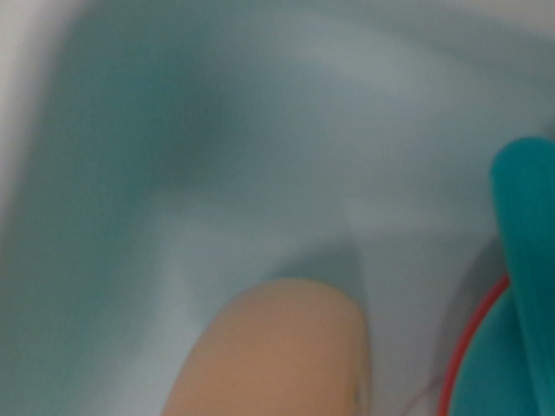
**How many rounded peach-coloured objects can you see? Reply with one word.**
One

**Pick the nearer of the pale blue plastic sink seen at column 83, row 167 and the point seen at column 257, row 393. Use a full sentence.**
Between the pale blue plastic sink seen at column 83, row 167 and the point seen at column 257, row 393, the one that comes first in depth is the point seen at column 257, row 393.

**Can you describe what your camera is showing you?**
I see a blurry close-up of a pale bluish basin-like surface, with a rounded peach-coloured object at the bottom and a teal object beside a red-rimmed teal item on the right.

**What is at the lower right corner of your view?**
It is a round teal item with a red rim, partly cut off by the edge of the picture.

